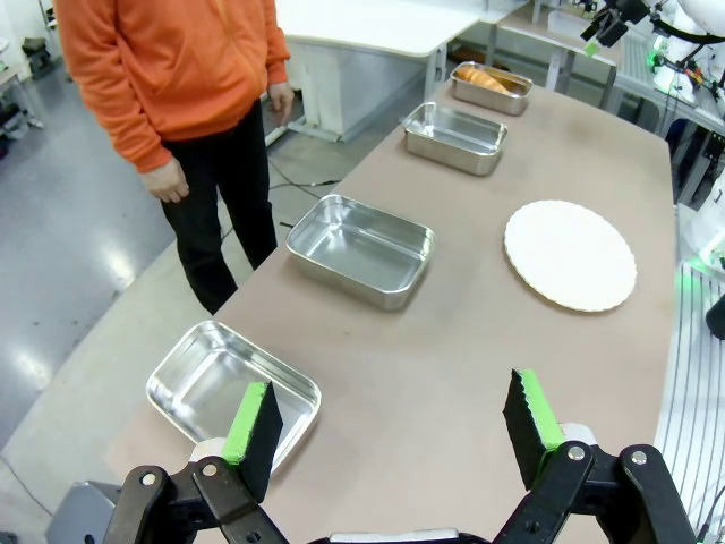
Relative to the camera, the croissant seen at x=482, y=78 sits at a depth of 2.8 feet.
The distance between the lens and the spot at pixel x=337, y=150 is 7.4 feet.
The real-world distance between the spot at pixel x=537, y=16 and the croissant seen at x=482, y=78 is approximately 3.7 feet.
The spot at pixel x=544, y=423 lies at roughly 0.4 feet from the camera.
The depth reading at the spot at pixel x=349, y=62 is 6.5 feet.
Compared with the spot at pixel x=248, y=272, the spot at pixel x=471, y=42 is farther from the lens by 4.3 feet.
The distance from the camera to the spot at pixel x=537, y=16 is 5.0 feet.
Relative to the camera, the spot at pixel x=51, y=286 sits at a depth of 5.6 feet.
